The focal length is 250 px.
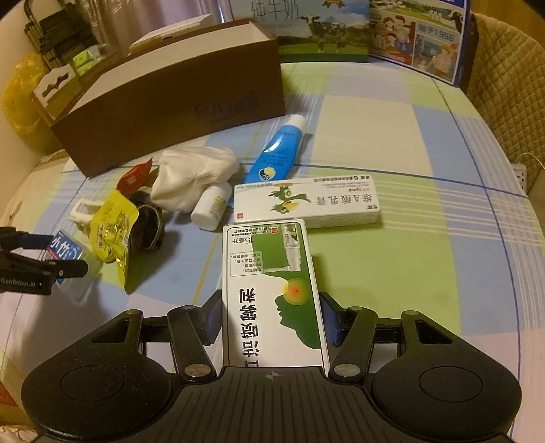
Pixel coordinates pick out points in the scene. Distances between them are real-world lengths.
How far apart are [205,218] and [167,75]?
0.194 m

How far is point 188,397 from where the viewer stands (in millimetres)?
47

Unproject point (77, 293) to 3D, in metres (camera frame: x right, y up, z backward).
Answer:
(-0.215, -0.063, -0.217)

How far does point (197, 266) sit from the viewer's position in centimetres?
22.6

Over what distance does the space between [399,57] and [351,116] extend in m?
0.294

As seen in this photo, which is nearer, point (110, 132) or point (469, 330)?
point (469, 330)

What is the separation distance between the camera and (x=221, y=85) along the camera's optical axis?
282mm

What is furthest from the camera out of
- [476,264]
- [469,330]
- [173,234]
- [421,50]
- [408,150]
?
[421,50]

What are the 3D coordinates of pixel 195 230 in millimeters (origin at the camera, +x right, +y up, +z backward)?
(-77, 6, -249)

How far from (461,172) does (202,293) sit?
324 millimetres

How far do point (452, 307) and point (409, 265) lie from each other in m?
0.055

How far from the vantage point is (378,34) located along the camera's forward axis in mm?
397

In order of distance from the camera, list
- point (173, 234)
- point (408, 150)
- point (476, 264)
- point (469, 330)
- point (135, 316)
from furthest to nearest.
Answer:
point (408, 150) → point (173, 234) → point (476, 264) → point (469, 330) → point (135, 316)

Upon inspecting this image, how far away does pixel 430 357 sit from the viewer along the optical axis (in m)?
0.056

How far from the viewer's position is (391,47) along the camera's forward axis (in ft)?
1.326

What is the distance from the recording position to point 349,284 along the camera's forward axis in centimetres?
19.8

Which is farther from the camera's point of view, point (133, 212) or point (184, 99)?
point (184, 99)

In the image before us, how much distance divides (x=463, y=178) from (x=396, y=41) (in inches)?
15.00

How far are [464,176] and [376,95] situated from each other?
0.673 feet

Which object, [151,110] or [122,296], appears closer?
[122,296]

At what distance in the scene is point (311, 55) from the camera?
1.445ft

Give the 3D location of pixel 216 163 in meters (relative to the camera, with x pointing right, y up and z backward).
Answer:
(-0.053, 0.070, -0.236)

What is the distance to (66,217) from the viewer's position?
11.81 inches
